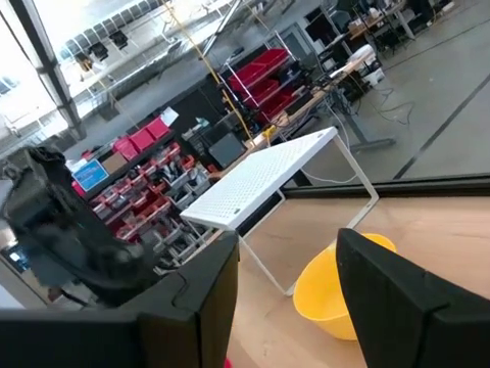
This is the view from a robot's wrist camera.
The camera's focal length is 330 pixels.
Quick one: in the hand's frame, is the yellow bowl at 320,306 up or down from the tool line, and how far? Down: 201 mm
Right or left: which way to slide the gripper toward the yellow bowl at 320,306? Right
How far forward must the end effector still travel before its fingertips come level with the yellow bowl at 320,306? 205 mm
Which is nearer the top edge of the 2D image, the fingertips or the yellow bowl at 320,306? The fingertips
